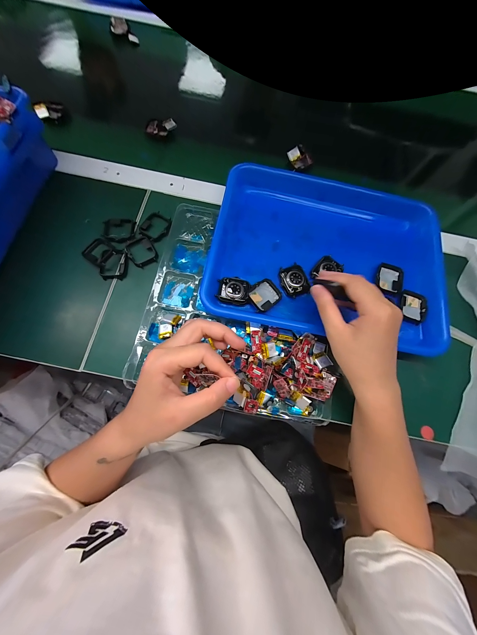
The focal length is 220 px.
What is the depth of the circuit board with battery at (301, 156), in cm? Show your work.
Opposite edges: (292, 148), (305, 170)
True span ~ 4.4 cm
Span in pixels = sqrt((305 - 292)**2 + (170 - 148)**2) = 26 px
Depth = focal length * true span / span in pixels = 220 * 4.4 / 26 = 37.2 cm
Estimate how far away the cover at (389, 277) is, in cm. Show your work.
Opposite edges: (386, 263), (386, 294)
True span ~ 4.4 cm
Span in pixels = 294 - 263 = 31 px
Depth = focal length * true span / span in pixels = 220 * 4.4 / 31 = 31.2 cm
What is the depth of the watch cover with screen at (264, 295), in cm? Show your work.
Opposite edges: (252, 304), (275, 285)
True span ~ 3.9 cm
Span in pixels = sqrt((275 - 252)**2 + (304 - 285)**2) = 30 px
Depth = focal length * true span / span in pixels = 220 * 3.9 / 30 = 28.6 cm
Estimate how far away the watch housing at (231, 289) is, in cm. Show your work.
Opposite edges: (217, 291), (249, 291)
True span ~ 4.2 cm
Span in pixels = 249 - 217 = 32 px
Depth = focal length * true span / span in pixels = 220 * 4.2 / 32 = 28.9 cm
